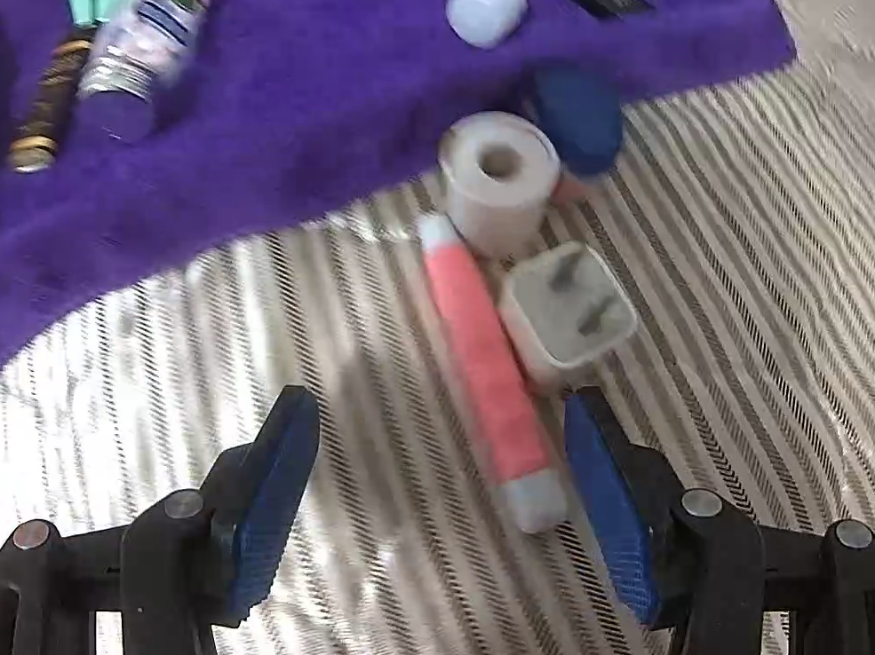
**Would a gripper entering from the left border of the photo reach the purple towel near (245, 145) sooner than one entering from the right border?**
yes

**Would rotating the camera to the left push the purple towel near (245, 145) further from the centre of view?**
no

